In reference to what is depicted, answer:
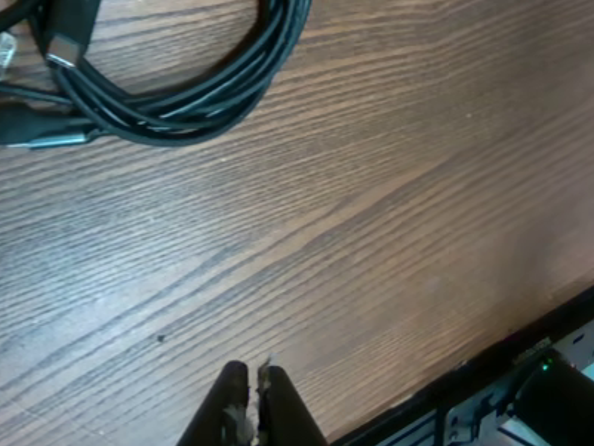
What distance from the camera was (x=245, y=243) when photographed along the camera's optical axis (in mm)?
249

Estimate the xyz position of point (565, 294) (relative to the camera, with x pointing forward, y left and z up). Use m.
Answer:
(0.463, -0.247, -0.066)

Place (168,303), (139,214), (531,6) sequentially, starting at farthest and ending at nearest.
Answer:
(531,6)
(168,303)
(139,214)

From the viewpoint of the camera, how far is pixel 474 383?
15.96 inches

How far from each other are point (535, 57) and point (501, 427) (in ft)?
0.99

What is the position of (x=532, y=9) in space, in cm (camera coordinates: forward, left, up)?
(28.5, -13.5, 12.3)

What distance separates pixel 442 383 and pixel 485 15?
0.28 meters

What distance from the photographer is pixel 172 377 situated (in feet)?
0.86

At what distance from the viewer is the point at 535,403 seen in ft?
1.28

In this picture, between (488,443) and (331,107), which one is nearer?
(331,107)

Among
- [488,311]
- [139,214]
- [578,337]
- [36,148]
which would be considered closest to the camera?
[36,148]

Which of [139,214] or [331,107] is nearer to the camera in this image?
[139,214]

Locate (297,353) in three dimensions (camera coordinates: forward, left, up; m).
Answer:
(0.306, 0.001, -0.082)

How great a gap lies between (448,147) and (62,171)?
0.22 meters

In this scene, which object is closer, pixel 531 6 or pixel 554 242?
pixel 531 6

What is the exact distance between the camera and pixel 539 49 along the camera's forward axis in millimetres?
302

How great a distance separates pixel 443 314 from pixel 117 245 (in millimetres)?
257

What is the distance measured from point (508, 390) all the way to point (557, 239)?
0.433 ft

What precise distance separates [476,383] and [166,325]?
277mm

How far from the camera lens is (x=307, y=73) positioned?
0.23m

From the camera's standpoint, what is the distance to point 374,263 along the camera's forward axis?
1.009ft

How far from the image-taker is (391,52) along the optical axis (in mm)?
246

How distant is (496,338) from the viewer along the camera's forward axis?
17.06 inches
